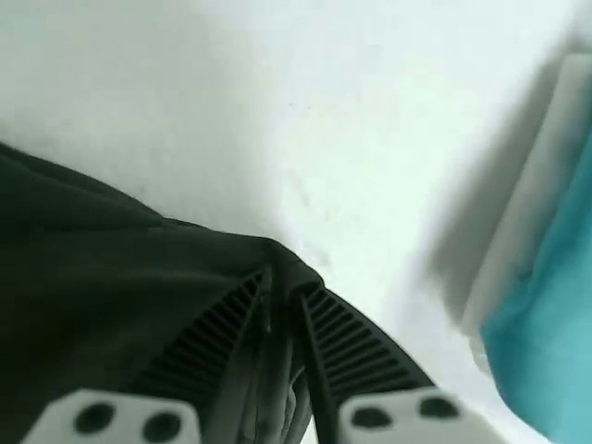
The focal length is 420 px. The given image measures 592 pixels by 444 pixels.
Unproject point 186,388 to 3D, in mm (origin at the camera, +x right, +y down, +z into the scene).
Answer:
(-23, 33, 82)

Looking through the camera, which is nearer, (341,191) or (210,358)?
(210,358)

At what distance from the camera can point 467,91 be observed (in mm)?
165

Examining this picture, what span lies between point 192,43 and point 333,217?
88mm

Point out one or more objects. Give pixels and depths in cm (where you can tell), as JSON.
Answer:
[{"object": "black shirt", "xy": [101, 277]}, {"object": "teal shirt", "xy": [545, 323], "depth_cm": 14.2}]

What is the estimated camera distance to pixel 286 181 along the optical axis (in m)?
0.17

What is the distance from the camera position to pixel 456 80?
164 millimetres

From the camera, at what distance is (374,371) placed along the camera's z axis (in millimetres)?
88

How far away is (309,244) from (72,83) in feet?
0.38

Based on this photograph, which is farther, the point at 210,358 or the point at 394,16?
the point at 394,16

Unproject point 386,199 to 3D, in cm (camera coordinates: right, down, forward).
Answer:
(3.4, -1.0, 17.7)

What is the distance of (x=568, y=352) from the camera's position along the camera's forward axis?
14.2 centimetres

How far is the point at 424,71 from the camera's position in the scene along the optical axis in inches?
6.40

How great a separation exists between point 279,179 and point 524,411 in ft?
0.41

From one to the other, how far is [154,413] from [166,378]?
12mm

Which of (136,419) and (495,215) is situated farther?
(495,215)

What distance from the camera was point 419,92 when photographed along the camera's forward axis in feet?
0.54

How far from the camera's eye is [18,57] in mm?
161
